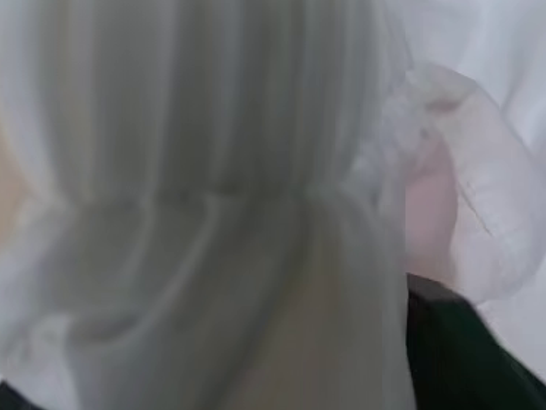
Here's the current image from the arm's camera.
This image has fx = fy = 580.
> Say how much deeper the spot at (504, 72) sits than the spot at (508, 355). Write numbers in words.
Five inches
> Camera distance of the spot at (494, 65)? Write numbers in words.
Eight inches
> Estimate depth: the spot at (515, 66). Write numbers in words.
Seven inches
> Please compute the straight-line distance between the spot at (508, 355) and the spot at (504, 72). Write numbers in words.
Five inches
